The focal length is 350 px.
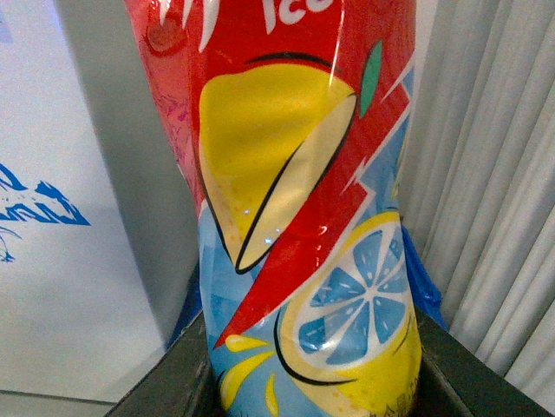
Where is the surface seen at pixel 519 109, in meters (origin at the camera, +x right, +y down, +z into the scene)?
(0.278, -0.119, 0.393)

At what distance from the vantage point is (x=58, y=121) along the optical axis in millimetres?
267

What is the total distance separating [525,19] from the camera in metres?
0.388

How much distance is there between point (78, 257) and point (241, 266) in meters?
0.356

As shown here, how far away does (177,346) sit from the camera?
0.070m

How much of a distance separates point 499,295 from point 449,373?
1.433ft

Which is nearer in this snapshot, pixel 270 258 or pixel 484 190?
pixel 270 258

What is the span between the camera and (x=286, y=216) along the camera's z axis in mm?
63

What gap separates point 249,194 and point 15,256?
0.411m

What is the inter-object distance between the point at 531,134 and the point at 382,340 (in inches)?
16.72

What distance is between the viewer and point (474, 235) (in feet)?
1.631

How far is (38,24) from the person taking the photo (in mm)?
225

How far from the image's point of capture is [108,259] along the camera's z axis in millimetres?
355

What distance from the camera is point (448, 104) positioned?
0.576m

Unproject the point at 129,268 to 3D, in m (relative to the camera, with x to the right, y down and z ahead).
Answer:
(-0.156, 0.059, 0.362)

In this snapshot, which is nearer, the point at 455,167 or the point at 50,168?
the point at 50,168

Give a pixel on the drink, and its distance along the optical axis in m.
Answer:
(304, 217), 0.063 m

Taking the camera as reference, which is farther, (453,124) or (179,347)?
(453,124)
